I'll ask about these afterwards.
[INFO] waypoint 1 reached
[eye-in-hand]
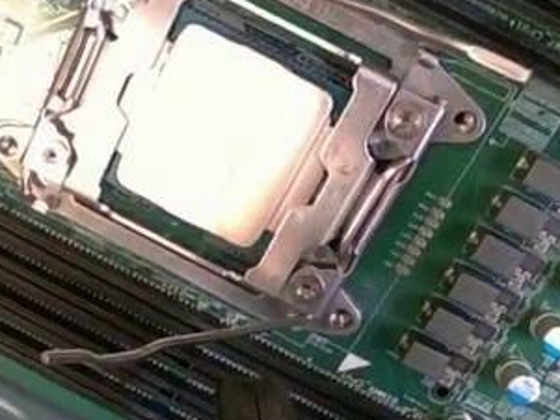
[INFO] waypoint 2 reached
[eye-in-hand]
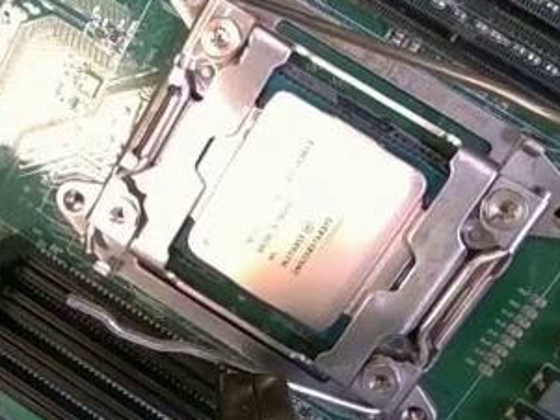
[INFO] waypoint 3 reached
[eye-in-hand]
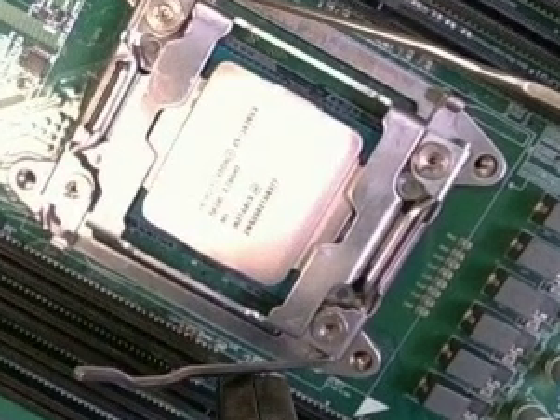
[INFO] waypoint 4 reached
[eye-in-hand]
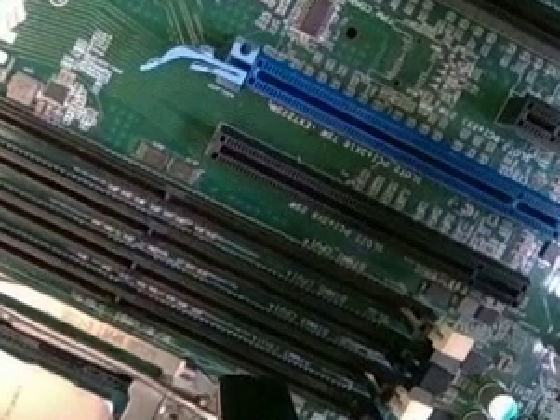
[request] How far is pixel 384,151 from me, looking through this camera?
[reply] 0.186 m.
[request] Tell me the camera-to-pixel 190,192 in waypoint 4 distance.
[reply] 0.190 m.
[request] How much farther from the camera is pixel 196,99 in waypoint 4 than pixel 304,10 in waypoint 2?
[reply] 0.031 m.
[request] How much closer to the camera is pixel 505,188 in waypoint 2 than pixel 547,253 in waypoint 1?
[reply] 0.024 m.
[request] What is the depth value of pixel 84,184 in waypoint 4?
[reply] 0.184 m.
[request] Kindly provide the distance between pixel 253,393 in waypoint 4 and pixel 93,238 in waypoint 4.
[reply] 0.070 m.
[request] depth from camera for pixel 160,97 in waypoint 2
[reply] 0.160 m.
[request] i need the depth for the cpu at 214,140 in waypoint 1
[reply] 0.167 m.
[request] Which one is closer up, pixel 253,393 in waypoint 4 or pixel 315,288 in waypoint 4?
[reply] Pixel 253,393 in waypoint 4.
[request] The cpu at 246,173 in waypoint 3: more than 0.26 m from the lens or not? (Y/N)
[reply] N.
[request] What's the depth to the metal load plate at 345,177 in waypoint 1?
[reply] 0.169 m.
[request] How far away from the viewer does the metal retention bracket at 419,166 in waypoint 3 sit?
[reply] 0.170 m.
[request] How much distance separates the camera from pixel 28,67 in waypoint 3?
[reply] 0.169 m.
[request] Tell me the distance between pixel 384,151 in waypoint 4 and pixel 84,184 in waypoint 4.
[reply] 0.076 m.
